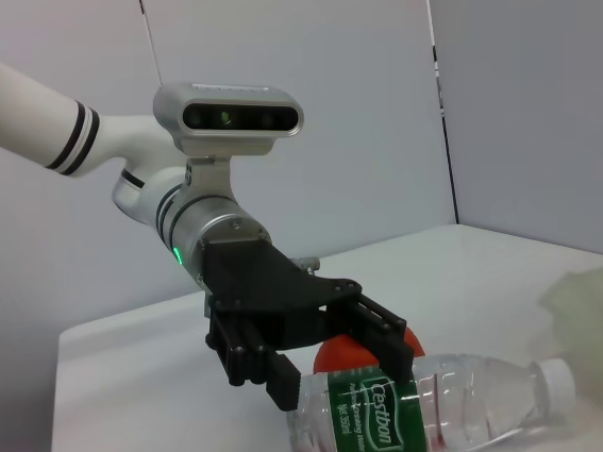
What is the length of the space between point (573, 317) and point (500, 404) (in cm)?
10.3

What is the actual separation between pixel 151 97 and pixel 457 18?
1.378 ft

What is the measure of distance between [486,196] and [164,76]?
0.47 metres

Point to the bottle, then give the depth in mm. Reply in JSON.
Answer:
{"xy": [431, 407], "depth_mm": 403}

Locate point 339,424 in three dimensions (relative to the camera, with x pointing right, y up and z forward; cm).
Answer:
(2.3, -12.1, 39.1)

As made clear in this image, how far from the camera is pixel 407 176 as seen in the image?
0.97 metres

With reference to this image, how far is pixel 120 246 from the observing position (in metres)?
0.86

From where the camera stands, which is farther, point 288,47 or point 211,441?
point 288,47

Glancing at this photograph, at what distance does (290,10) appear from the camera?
0.88 m

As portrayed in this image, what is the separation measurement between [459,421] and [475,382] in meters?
0.03

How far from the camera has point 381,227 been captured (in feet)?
3.18

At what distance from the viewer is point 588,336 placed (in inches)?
18.02

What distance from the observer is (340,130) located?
926 mm

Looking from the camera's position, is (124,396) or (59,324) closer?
(124,396)

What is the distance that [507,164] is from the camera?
84.5cm

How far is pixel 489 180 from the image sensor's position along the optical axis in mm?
894

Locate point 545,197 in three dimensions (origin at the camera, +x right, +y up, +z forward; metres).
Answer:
(0.299, 0.035, 0.791)

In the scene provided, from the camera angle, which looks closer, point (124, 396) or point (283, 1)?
point (124, 396)
